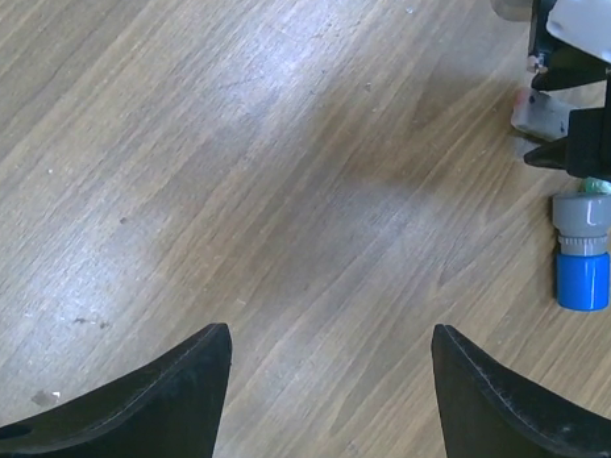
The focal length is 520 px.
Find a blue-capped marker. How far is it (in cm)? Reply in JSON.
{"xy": [584, 215], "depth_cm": 27.3}
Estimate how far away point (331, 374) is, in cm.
27.1
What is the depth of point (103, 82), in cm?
22.6
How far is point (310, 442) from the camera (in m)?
0.272
